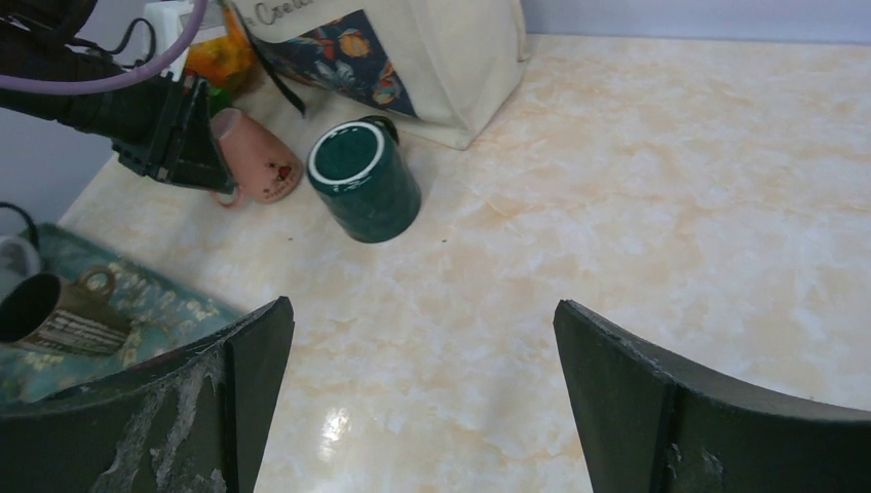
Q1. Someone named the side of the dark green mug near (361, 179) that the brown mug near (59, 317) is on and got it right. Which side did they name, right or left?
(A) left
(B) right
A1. A

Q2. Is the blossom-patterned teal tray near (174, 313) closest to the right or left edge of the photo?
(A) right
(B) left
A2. B

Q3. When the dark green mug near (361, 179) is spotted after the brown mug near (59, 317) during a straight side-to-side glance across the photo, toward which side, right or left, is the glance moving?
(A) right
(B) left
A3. A

